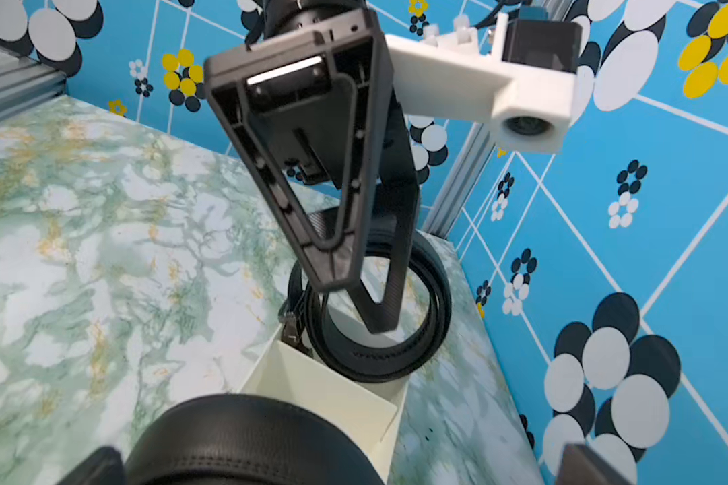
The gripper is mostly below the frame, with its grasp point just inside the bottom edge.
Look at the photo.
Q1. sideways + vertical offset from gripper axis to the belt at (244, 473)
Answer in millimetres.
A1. Left by 32 millimetres, down by 66 millimetres

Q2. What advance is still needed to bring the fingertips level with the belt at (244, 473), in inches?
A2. 1.8 inches

